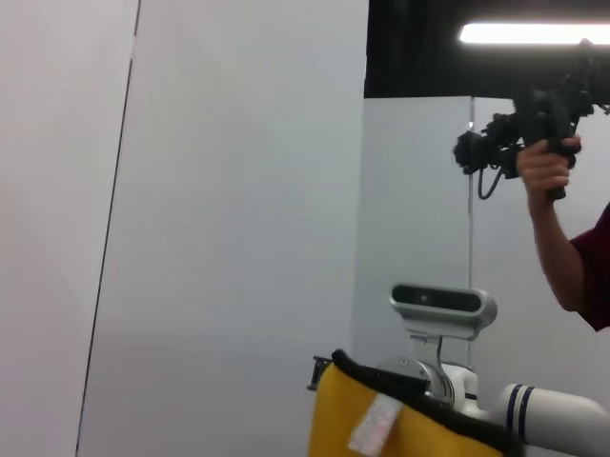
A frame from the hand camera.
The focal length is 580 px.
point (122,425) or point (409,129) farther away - Point (409,129)
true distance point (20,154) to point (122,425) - 40.1 centimeters
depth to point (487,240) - 151.0 centimeters
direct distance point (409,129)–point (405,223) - 27.2 centimeters
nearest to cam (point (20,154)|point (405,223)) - Point (20,154)
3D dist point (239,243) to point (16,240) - 32.4 centimeters
